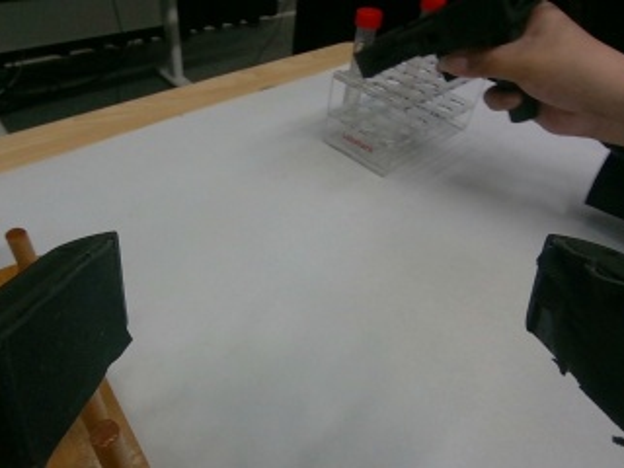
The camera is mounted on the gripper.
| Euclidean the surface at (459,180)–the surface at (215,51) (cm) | 205.1 |
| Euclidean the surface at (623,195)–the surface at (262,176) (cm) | 30.8 |
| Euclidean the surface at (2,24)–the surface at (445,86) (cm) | 157.2 |
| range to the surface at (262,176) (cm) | 38.2 |
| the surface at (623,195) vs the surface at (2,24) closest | surface at (623,195) |
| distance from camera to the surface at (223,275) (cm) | 29.2 |
